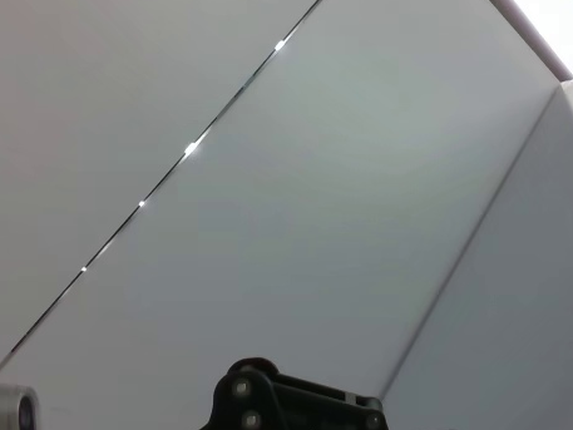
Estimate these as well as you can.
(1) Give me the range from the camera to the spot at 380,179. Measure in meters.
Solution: 0.932 m
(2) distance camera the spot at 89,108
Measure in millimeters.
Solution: 772 mm
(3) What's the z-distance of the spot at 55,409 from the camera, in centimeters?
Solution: 72.6 cm
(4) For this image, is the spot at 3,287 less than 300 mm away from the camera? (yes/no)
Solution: no
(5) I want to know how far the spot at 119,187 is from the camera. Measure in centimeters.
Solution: 78.0 cm
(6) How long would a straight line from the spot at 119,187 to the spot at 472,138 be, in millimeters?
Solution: 482 mm
